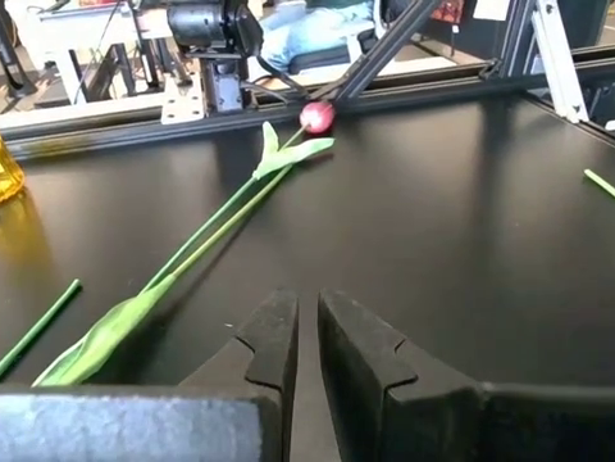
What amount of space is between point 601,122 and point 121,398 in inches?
28.27

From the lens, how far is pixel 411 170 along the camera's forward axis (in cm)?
40.0

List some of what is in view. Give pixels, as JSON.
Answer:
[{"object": "narrow slit", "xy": [306, 326]}]

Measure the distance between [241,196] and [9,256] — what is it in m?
0.196

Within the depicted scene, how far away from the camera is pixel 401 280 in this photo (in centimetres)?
28.3

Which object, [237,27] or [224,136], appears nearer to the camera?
[237,27]

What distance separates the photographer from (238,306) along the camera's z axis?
26.7cm

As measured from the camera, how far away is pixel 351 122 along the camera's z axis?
0.491 m

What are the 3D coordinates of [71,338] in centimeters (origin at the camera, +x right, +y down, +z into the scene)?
(-14.8, 6.7, 24.6)

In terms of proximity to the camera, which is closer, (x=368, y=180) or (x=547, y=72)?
(x=368, y=180)

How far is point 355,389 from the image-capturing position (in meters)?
0.073

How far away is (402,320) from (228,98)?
1.109ft

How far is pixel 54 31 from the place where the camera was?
130.1 cm

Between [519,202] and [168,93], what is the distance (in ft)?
1.453

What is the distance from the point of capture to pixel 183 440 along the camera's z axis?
34 mm

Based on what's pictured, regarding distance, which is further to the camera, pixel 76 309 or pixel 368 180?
pixel 368 180

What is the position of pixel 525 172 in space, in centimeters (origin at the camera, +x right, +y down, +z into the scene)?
(19.5, -5.2, 38.9)

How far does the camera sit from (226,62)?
1.502ft
